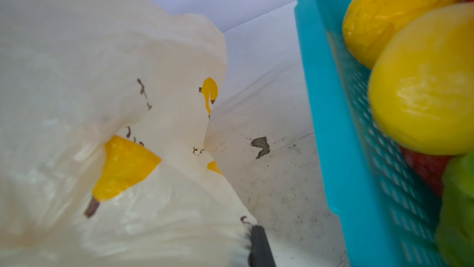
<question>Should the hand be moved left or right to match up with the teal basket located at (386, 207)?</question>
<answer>Right</answer>
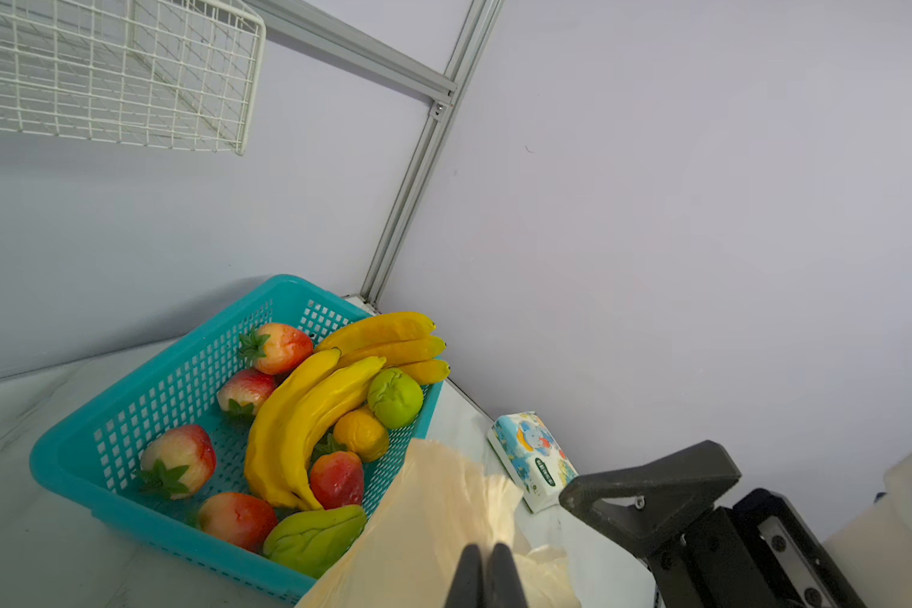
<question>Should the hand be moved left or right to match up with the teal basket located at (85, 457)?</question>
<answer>Left</answer>
